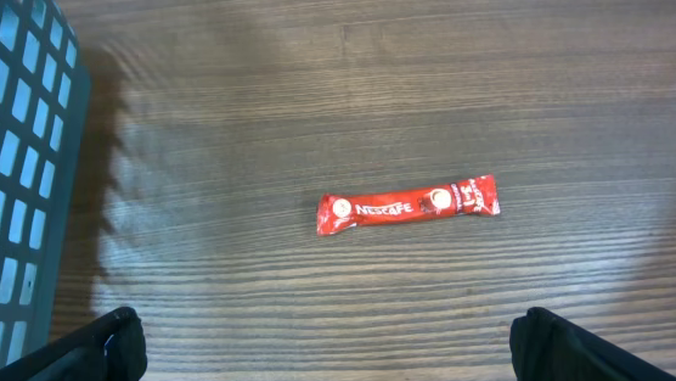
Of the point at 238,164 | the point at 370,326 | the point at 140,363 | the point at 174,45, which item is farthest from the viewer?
the point at 174,45

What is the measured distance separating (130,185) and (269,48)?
0.18m

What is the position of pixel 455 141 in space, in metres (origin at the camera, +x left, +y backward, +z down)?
(-0.106, -0.359, -0.044)

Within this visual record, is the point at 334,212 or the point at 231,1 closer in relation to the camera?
the point at 334,212

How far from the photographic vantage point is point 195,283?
0.31m

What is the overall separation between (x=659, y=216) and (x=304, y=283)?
314mm

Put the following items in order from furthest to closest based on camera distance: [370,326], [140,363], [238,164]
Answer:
1. [238,164]
2. [370,326]
3. [140,363]

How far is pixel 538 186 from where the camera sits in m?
0.35

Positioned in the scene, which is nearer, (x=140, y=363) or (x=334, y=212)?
(x=140, y=363)

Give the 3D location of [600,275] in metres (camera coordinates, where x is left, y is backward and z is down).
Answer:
(-0.217, -0.326, 0.070)

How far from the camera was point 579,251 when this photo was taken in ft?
1.09

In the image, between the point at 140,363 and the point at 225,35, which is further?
the point at 225,35

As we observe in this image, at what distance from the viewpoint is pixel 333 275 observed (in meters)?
0.32

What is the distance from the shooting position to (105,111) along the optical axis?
1.157ft

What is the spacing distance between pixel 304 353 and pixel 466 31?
1.112ft

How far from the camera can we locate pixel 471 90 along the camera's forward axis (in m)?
0.38

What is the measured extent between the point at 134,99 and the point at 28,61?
107 mm

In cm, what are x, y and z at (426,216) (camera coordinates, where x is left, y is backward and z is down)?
(-7.2, -32.6, 2.1)

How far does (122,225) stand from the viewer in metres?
0.32

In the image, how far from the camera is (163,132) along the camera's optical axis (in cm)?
34.9

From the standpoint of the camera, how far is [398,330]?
306 mm

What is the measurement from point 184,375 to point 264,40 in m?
0.30

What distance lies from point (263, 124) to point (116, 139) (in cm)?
13.0
